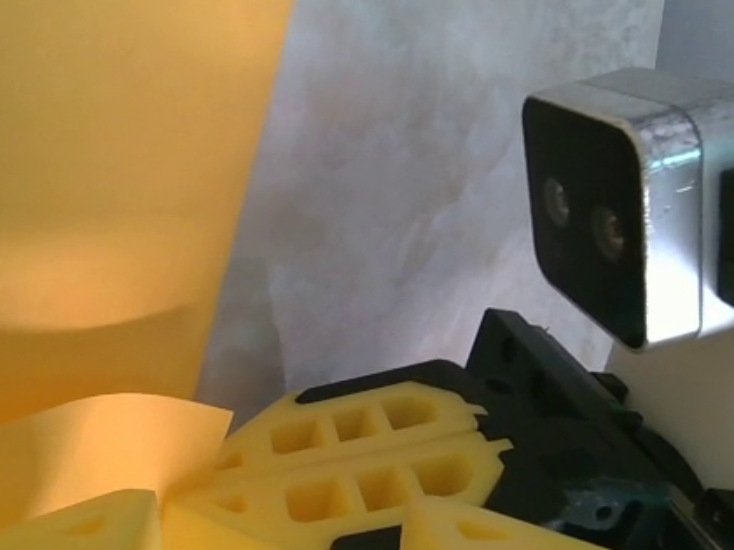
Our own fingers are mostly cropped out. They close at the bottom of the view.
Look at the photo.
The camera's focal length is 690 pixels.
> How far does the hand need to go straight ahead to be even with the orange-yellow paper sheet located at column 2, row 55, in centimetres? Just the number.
4.0
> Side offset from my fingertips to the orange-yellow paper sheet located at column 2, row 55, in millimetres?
43 to the left
